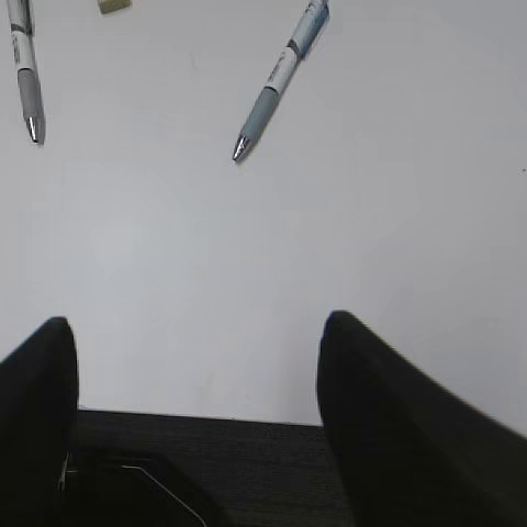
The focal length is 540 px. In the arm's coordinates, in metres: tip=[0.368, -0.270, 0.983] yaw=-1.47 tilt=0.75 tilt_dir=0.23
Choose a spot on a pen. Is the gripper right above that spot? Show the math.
Pen: at (315, 15)
Going straight down, the gripper lands at: (232, 393)
Offset right in the picture ≈ 0.063 m
Offset up in the picture ≈ 0.246 m
Picture right, in the arm's axes = (cos(yaw), sin(yaw)) = (cos(-1.47), sin(-1.47)) = (0.101, -0.995)
Picture up, in the arm's axes = (-sin(yaw), cos(yaw)) = (0.995, 0.101)
Move = offset right × picture right + offset up × picture up = 0.063 × (0.101, -0.995) + 0.246 × (0.995, 0.101) = (0.251, -0.038) m
Goal = tip + move = (0.368, -0.270) + (0.251, -0.038) = (0.619, -0.308) m
Distance to move = √(0.251² + (-0.038)²) = 0.254 m
Lined up (within 0.02 m)? 0.254 ≥ 0.02, so no
